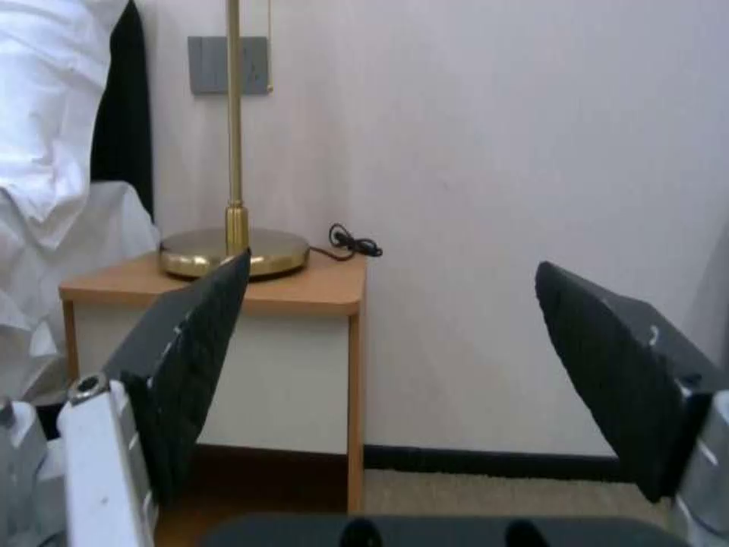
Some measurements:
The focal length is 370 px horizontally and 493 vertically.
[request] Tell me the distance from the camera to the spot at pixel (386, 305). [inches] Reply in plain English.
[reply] From the lens, the spot at pixel (386, 305) is about 33.9 in away.
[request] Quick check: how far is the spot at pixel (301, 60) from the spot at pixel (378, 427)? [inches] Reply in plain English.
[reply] From the spot at pixel (301, 60) to the spot at pixel (378, 427) it is 25.9 in.
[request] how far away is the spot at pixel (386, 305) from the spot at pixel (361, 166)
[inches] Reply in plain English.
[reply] The distance of the spot at pixel (361, 166) from the spot at pixel (386, 305) is about 9.5 in.
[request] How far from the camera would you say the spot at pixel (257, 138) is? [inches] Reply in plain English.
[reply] The spot at pixel (257, 138) sits 32.6 in from the camera.
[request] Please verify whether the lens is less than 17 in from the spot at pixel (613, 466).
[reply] No
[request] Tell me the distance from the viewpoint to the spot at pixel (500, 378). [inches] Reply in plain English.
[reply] The spot at pixel (500, 378) sits 34.3 in from the camera.
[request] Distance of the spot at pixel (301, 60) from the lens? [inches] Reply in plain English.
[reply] The image puts the spot at pixel (301, 60) at a depth of 31.6 in.
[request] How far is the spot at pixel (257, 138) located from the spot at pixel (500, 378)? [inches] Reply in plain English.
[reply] Straight-line distance, the spot at pixel (257, 138) to the spot at pixel (500, 378): 27.5 in.
